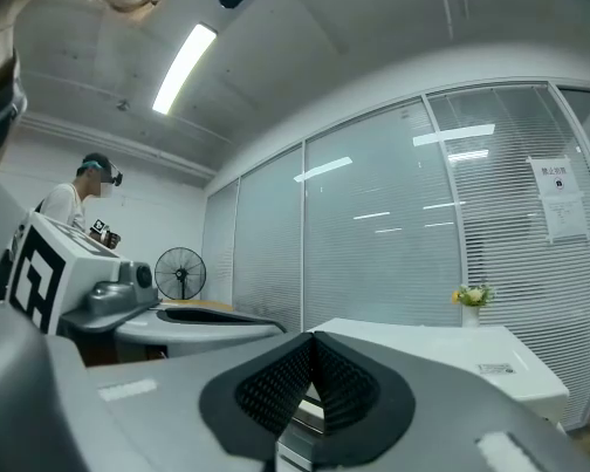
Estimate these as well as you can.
Work out how far the oven at pixel (x=440, y=353) is from the camera's viewpoint. (in metres) Digits only. 0.18
Give me the difference in range between the point at (x=232, y=295) and the point at (x=455, y=293), the first being farther. (in metres) Digits only. 1.46
which is deeper the point at (x=371, y=178) or the point at (x=150, y=223) point at (x=150, y=223)
Find the depth of the point at (x=193, y=104). (in metres) Digits only. 2.35
